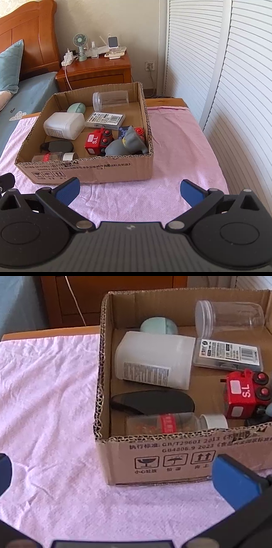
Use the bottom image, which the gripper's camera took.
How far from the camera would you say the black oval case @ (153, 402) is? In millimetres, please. Roughly 317 mm from the viewpoint.
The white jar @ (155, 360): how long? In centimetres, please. 8.3 cm or so.
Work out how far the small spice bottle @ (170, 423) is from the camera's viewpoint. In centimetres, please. Roughly 26.0 cm from the viewpoint.
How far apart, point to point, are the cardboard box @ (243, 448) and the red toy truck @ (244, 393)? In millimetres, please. About 74 mm.
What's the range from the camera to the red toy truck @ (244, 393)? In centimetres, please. It's 29.5 cm away.
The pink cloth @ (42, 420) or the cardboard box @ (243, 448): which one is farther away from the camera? That would be the pink cloth.
